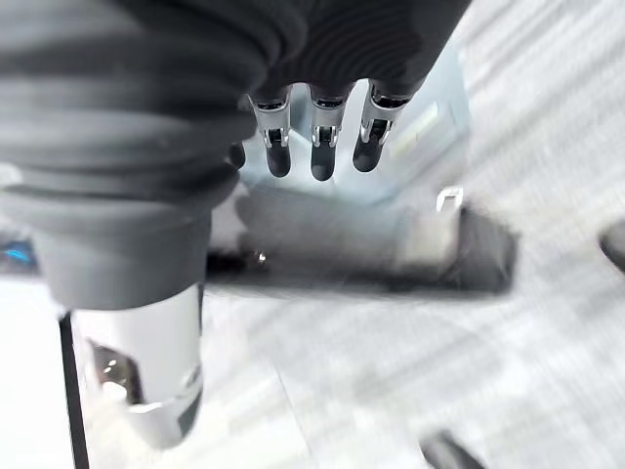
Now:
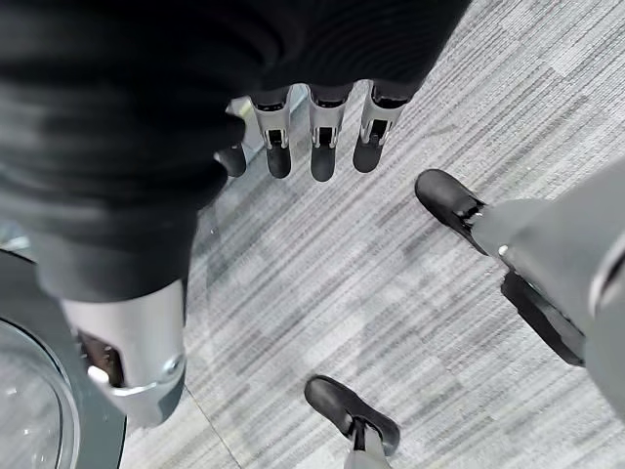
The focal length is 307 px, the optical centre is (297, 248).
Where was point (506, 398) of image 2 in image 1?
out of view
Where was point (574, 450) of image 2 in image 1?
out of view
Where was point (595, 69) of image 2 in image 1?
out of view
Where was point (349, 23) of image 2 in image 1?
on the gripper
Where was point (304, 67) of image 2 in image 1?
on the gripper
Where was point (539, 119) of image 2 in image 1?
out of view
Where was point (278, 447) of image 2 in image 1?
out of view
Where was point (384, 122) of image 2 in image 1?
on the gripper
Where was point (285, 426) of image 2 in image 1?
out of view
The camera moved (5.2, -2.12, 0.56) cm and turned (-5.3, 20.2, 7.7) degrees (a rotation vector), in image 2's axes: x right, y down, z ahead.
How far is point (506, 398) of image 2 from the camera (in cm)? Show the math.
In image 1: out of view, so can't triangulate
Estimated depth: about 54.1 cm
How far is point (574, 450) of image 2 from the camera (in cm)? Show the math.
In image 1: out of view, so can't triangulate
Estimated depth: about 52.3 cm
